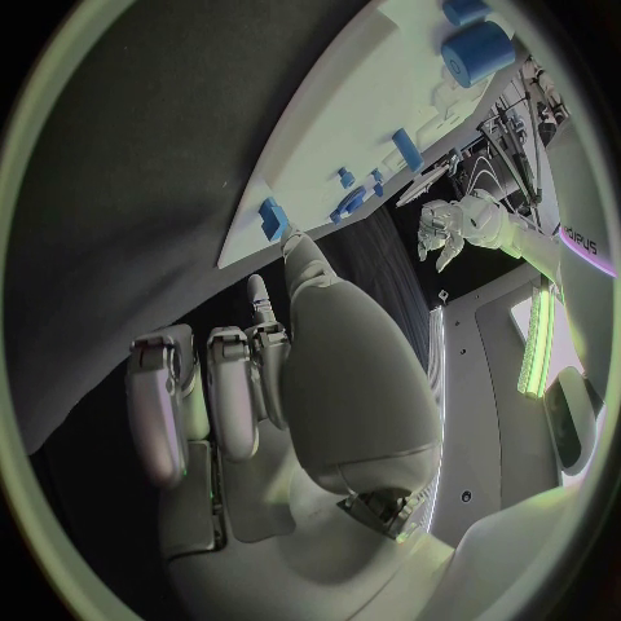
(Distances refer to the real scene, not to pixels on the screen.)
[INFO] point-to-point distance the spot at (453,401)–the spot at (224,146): 2029 mm
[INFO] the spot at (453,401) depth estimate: 1236 mm
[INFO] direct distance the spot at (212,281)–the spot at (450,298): 3130 mm
